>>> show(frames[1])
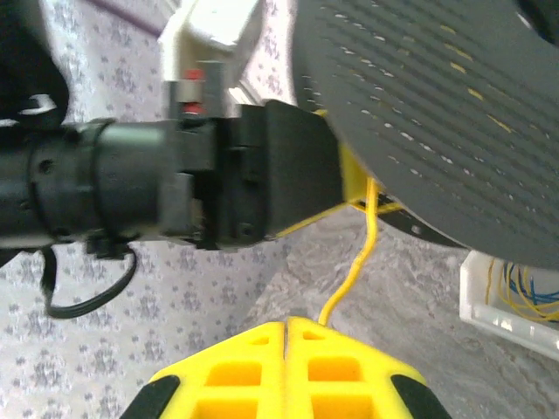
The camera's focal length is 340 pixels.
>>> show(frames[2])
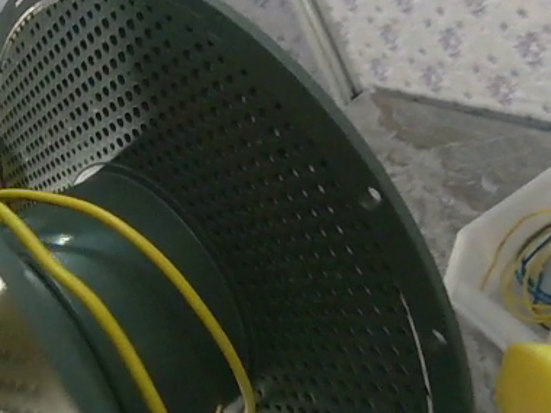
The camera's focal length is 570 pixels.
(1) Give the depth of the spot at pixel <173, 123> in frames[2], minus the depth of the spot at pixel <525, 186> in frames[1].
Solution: 0.027 m.
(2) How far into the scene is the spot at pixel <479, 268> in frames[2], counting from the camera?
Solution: About 0.525 m.
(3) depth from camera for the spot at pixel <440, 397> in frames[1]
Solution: About 0.386 m.
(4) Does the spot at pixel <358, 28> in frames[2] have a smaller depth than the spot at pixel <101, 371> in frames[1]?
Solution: No.
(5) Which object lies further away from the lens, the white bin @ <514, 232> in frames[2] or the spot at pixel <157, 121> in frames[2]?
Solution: The white bin @ <514, 232> in frames[2].
